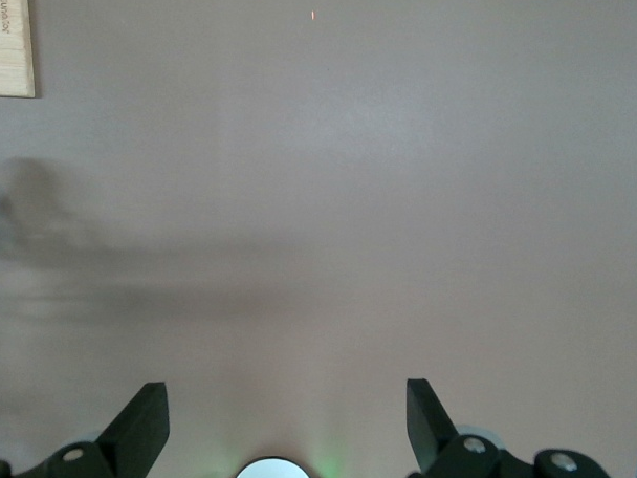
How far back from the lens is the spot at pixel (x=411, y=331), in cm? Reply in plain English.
The spot at pixel (x=411, y=331) is at a depth of 69.1 centimeters.

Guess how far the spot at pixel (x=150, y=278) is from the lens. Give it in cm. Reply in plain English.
The spot at pixel (x=150, y=278) has a depth from the camera of 65.7 centimeters.

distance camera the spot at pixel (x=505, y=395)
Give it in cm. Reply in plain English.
The image puts the spot at pixel (x=505, y=395) at a depth of 71.9 centimeters.

